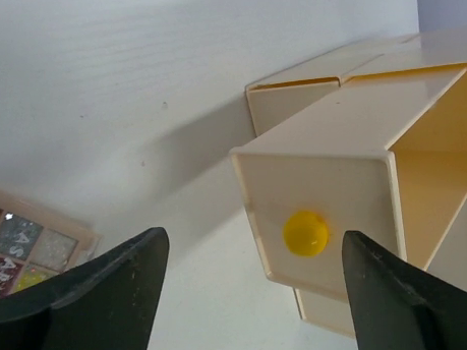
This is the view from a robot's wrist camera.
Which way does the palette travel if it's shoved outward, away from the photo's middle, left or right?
left

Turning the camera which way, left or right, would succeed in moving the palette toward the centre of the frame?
left

